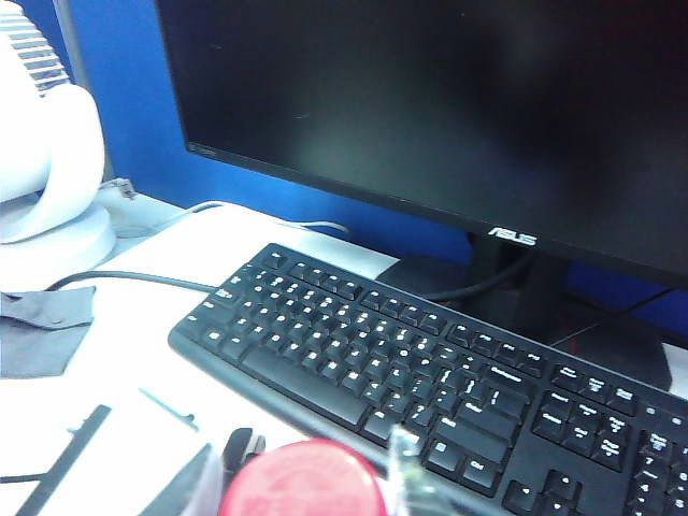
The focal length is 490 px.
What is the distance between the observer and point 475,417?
1.127ft

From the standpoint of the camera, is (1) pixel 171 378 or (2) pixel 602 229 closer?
(2) pixel 602 229

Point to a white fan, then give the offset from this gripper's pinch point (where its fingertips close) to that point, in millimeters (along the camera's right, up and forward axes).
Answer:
(43, 162), offset (-299, 131, 398)

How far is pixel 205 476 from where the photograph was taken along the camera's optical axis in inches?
3.45

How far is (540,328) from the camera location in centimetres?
41.0

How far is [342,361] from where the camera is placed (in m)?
0.39

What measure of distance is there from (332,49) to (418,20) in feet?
0.21

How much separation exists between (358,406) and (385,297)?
0.369 feet

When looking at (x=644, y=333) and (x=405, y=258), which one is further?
(x=405, y=258)

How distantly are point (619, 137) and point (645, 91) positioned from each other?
1.02 inches

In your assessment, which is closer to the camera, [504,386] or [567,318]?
[504,386]

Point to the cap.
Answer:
(306,486)

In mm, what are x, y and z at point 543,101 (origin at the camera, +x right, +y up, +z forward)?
(109, 87, 277)

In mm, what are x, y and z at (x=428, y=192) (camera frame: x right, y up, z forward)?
(56, 45, 348)

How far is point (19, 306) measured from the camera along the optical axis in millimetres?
436

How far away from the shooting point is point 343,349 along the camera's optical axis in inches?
15.54

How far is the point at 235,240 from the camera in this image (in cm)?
57.7

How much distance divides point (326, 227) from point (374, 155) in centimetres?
25.2

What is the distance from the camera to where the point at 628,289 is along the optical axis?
0.45 meters
